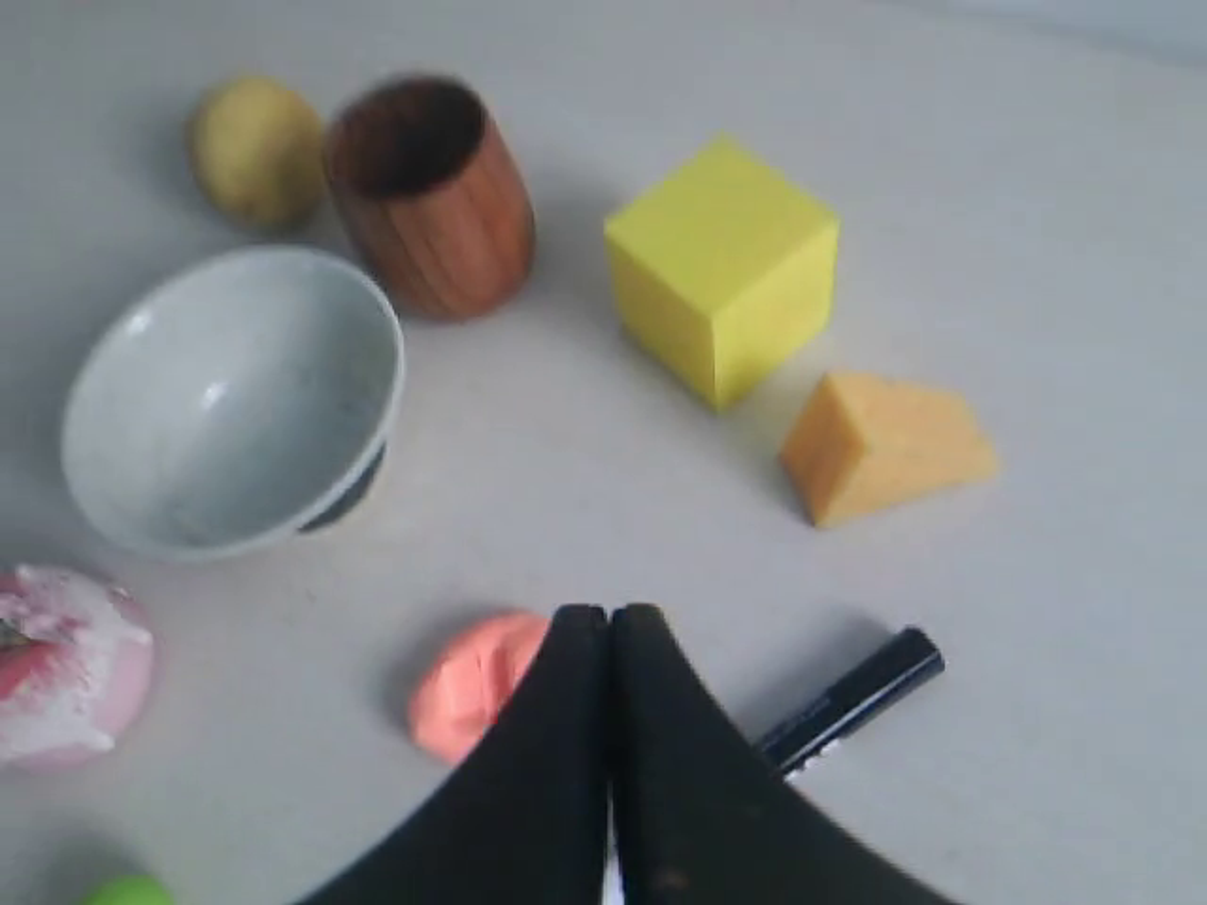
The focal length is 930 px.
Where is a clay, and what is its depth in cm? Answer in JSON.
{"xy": [474, 681], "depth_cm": 31.0}
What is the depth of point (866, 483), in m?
0.312
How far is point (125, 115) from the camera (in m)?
0.514
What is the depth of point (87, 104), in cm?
52.4
